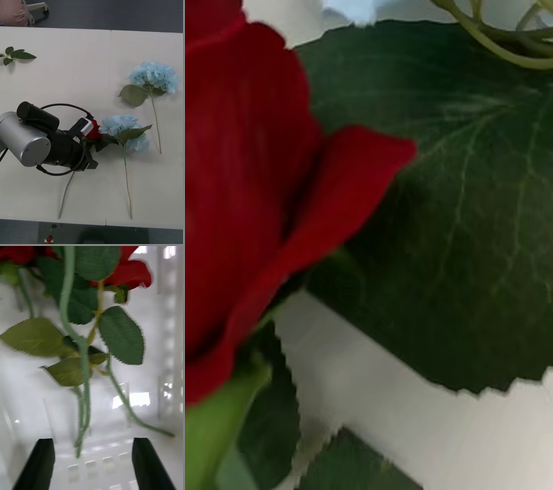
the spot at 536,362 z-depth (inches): 3.9
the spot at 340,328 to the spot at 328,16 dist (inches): 2.9
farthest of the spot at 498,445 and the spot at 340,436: spot at 498,445
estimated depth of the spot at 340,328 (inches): 5.6
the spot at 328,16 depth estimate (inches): 5.7
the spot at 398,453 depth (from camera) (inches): 5.9
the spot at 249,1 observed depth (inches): 5.5
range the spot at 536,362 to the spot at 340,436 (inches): 2.1
